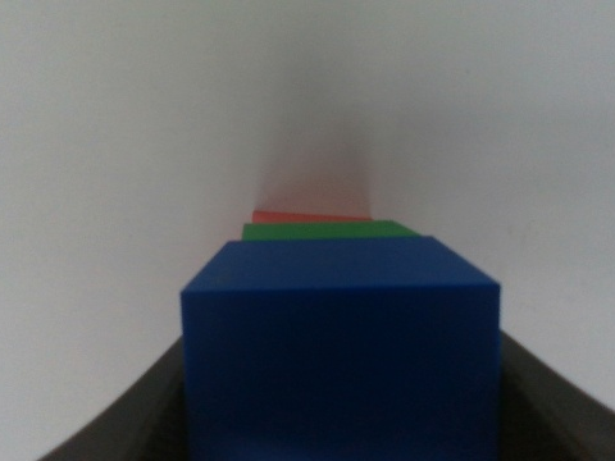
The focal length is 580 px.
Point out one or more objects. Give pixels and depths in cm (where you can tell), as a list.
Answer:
- red cube [311,217]
- green cube [332,231]
- blue cube [342,346]: 9.6 cm

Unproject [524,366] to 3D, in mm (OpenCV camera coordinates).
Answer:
(35, 22, 93)

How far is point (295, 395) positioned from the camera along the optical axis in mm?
97

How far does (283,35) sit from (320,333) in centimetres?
16.8

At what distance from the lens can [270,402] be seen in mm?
97

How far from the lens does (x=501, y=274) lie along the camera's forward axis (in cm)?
24.8

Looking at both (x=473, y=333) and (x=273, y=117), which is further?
(x=273, y=117)

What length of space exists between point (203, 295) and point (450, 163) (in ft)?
0.561

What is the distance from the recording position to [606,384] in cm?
25.6

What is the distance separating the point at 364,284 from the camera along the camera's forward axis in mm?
98

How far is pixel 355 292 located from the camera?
0.315 ft

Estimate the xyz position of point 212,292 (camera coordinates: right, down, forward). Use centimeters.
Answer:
(-1.6, 1.0, 9.5)

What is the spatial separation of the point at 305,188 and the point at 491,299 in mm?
146

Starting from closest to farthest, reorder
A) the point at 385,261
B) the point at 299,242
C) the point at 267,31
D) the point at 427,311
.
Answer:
the point at 427,311 < the point at 385,261 < the point at 299,242 < the point at 267,31

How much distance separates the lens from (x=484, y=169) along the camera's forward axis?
0.243 meters

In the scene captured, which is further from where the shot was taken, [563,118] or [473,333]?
[563,118]

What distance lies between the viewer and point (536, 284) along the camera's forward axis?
24.9cm

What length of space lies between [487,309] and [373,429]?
0.028 metres
